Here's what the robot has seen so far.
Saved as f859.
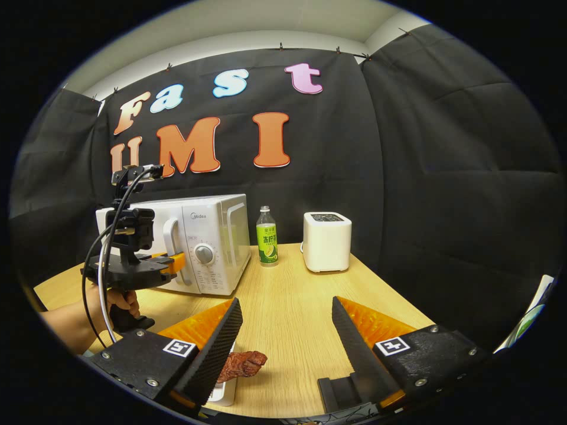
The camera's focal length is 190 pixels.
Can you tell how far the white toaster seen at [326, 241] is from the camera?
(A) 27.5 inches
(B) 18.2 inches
(B) 18.2 inches
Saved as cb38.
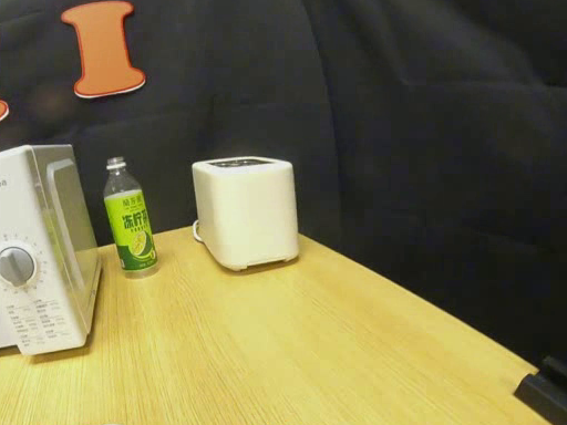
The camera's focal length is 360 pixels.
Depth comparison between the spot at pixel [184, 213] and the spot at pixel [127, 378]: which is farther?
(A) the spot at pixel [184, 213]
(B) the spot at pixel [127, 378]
(A) the spot at pixel [184, 213]
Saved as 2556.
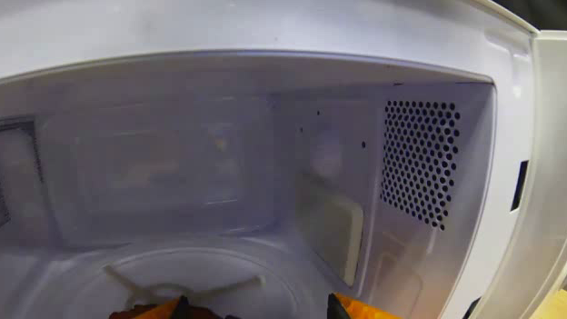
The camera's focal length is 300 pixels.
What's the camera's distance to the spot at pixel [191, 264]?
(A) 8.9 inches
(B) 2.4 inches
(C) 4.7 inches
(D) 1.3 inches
(A) 8.9 inches
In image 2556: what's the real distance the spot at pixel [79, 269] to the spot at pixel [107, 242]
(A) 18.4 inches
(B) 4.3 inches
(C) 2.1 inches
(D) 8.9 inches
(C) 2.1 inches
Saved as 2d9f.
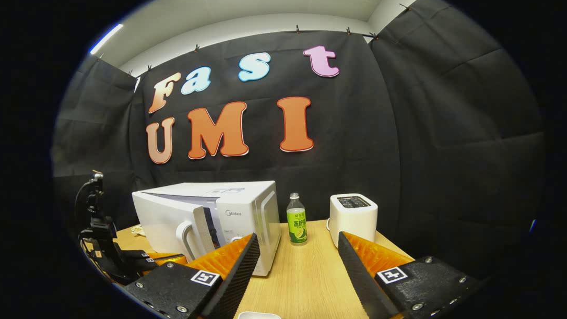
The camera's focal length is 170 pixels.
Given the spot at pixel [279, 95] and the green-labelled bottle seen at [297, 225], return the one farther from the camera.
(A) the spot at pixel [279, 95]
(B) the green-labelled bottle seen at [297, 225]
(A) the spot at pixel [279, 95]
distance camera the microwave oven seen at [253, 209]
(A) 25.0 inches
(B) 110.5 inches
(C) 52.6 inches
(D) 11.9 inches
(D) 11.9 inches
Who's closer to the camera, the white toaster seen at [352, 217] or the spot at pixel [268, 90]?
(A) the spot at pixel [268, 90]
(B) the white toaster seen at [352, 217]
(B) the white toaster seen at [352, 217]
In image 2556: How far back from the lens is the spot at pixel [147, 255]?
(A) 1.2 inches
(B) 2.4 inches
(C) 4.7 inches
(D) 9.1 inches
(D) 9.1 inches
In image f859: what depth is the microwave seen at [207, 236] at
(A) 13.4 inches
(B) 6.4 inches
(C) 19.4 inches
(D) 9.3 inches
(A) 13.4 inches
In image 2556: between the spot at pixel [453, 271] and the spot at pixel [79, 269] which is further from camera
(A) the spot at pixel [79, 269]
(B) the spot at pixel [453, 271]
(A) the spot at pixel [79, 269]
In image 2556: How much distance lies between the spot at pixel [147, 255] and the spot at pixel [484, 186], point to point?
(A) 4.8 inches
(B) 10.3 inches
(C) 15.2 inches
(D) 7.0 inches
(B) 10.3 inches
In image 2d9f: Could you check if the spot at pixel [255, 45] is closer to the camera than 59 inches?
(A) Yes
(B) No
(A) Yes
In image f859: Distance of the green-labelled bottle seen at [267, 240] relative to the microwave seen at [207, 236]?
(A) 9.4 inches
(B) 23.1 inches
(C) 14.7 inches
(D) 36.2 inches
(A) 9.4 inches
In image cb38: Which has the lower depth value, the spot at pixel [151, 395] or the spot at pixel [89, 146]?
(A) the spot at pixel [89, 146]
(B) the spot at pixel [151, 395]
(B) the spot at pixel [151, 395]
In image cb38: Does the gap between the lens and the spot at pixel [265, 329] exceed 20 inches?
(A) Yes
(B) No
(B) No
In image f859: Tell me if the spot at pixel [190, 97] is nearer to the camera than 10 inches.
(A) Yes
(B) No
(B) No
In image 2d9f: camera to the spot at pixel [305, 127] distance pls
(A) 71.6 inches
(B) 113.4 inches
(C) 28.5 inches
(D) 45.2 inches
(C) 28.5 inches
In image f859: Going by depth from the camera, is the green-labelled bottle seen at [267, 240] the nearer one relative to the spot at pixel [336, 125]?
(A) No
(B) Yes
(B) Yes
